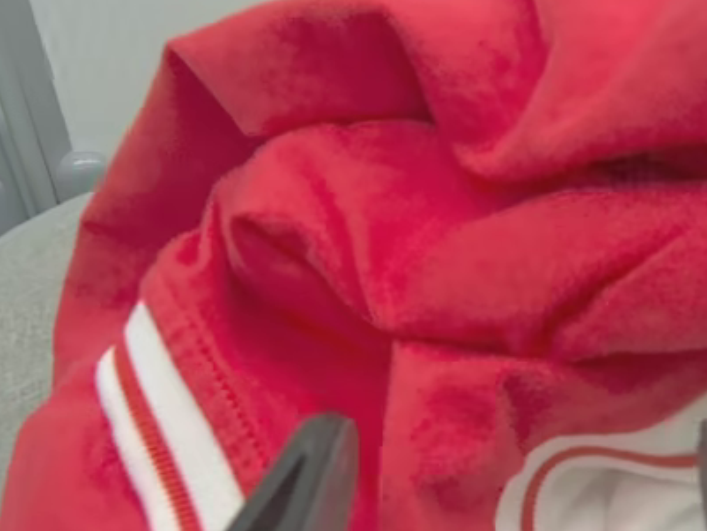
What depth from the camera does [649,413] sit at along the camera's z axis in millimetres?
120

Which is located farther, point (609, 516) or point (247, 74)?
point (247, 74)

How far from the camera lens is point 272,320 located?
0.15 meters

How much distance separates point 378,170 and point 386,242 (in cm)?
1.5

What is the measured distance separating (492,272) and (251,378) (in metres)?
0.05

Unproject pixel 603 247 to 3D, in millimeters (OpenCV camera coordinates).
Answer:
(34, -3, 116)

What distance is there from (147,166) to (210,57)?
3.5 cm

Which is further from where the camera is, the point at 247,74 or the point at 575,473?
the point at 247,74

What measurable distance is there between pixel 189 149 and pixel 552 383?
93mm

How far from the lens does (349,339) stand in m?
0.15

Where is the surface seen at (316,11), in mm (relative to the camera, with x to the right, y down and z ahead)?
(-5, -41, 152)

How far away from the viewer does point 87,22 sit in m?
0.59

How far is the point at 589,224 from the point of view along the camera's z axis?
4.69 inches

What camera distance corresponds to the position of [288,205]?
0.15 meters

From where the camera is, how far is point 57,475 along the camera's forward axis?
0.483 feet

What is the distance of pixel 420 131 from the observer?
154mm

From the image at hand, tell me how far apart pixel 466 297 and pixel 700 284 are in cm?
3.6

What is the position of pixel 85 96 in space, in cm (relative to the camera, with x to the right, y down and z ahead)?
(-17.0, -10.7, 61.1)

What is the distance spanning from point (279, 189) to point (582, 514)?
72 mm

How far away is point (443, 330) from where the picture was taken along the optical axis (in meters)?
0.13
